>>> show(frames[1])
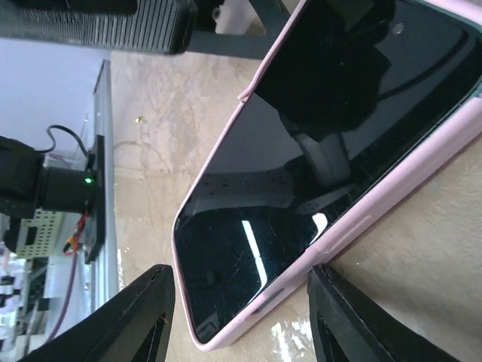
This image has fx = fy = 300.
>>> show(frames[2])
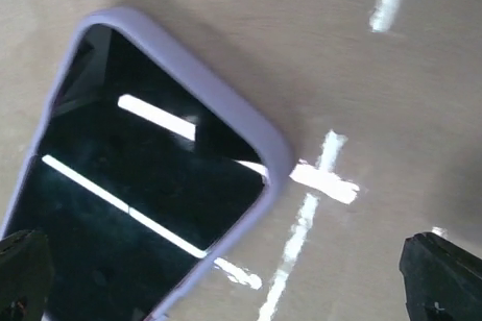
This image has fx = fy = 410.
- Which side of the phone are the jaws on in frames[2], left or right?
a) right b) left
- a)
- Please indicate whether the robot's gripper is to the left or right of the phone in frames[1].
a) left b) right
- a)
